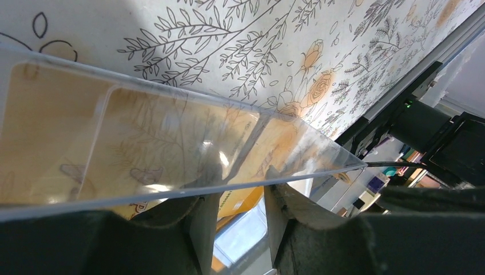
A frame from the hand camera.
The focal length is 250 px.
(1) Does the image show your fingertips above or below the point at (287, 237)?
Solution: Above
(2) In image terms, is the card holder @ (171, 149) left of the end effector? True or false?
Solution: True
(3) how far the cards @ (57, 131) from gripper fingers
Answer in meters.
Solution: Around 0.09 meters
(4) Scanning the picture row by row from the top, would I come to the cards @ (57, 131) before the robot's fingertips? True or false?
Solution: True
